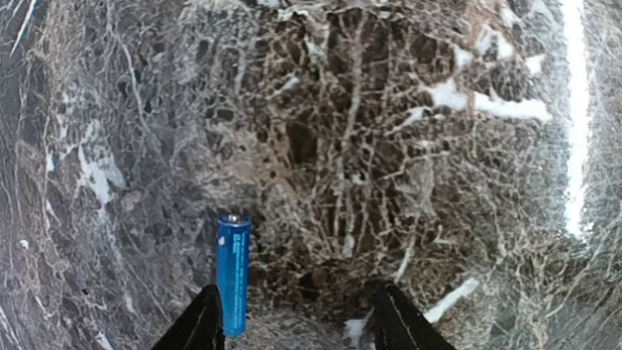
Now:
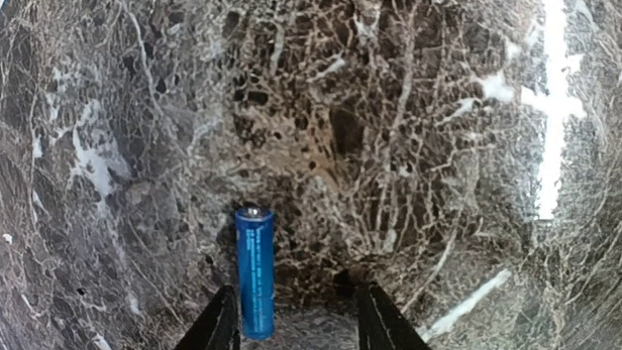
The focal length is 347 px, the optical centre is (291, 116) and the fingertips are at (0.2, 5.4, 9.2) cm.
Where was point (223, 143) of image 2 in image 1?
[198, 156]
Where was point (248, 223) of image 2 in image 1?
[230, 228]
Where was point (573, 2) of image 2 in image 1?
[529, 3]
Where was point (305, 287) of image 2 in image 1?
[274, 289]
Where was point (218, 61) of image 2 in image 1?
[192, 83]
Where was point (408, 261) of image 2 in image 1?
[368, 267]
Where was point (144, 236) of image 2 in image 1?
[137, 239]
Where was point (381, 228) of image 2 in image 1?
[339, 234]
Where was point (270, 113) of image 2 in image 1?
[235, 128]
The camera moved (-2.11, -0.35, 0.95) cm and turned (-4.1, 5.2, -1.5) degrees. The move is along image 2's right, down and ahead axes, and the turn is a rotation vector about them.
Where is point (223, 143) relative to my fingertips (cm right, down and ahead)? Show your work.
Match in image 1: (198, 156)
Lens distortion: small
With the camera's turn undone = (198, 156) rotated by (4.1, -5.2, 1.5) degrees = (163, 129)
Parallax in x = 163 - 223 = -60 px
Pixels from centre = 163 - 291 = -128 px
Depth = (focal length · move right - pixels from centre · move ahead) / parallax = (347 · (-2.11) - (-128) · 0.95) / (-60) = (-732.17 - (-121.6)) / (-60) = -610.57 / (-60) = 10.2 cm
Right of the camera = (x - centre x) · depth / focal length = (223 - 291) · 10.2 / 347 = -2.0 cm
Down from the camera = (y - centre y) · depth / focal length = (143 - 116) · 10.2 / 347 = 0.8 cm
From the fingertips = (right, down, depth) - fingertips = (-2.0, 0.8, 10.2) - (0.2, 5.4, 9.2) = (-2.2, -4.6, 1.0) cm
Is that point where the fingertips would close? no
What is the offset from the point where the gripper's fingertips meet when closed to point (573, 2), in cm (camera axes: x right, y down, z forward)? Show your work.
Match in image 1: (529, 3)
Lens distortion: too large to triangulate
Depth by eye ≈ 7.7 cm
Right of the camera ≈ 8.6 cm
Down from the camera ≈ -3.5 cm
From the fingertips = (right, down, depth) - fingertips = (8.6, -3.5, 7.7) - (0.2, 5.4, 9.2) = (8.4, -8.9, -1.5) cm
Is that point where the fingertips would close? no
